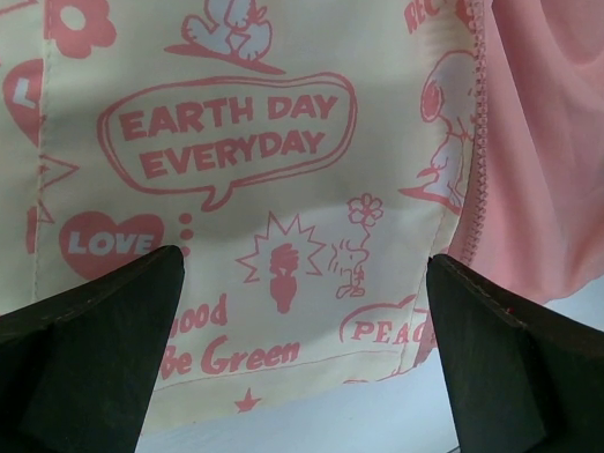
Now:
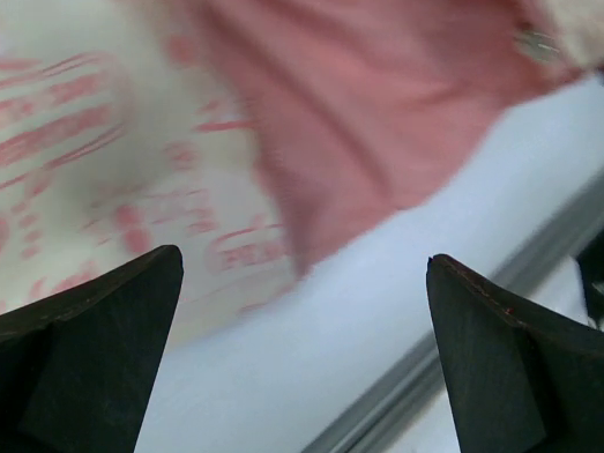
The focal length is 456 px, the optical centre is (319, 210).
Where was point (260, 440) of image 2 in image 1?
out of view
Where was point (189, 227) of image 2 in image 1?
[339, 288]
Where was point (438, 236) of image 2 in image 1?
hidden
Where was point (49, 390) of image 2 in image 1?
on the gripper
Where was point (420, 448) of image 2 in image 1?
out of view
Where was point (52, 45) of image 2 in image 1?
[300, 49]
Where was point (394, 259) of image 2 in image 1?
hidden
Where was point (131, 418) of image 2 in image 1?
on the gripper
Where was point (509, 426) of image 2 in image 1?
on the gripper
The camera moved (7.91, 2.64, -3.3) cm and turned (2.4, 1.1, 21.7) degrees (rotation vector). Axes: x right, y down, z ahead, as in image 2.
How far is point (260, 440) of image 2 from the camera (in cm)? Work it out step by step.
Match in image 1: out of view, so can't triangulate
Estimated depth ≈ 26.2 cm
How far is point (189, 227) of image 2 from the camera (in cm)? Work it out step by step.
Match in image 1: (339, 288)
Lens distortion: small
Corrected for the turn = (339, 288) rotated by (-2.4, -1.1, -21.7) degrees = (362, 296)
Parallax in x = 362 − 189 = 173 px
Pixels from centre = 362 − 319 = 43 px
Depth = (focal length × move right − pixels from centre × move ahead) / parallax = (456 × 7.91 − 43 × (-3.3)) / 173 = (3606.96 − (-141.9)) / 173 = 3748.86 / 173 = 21.7 cm
